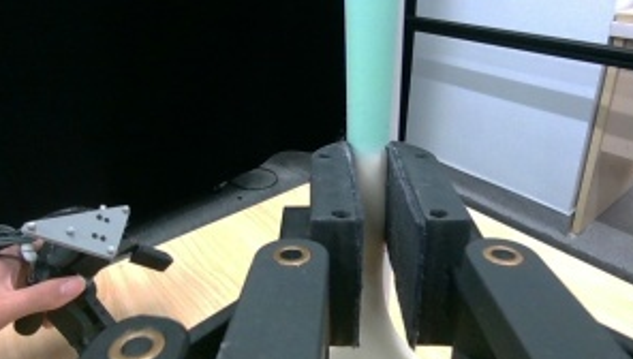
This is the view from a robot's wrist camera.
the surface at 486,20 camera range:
156.0 cm
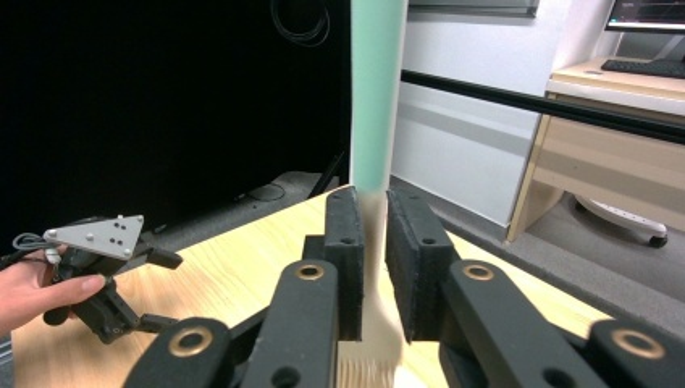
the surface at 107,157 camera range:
126.4 cm
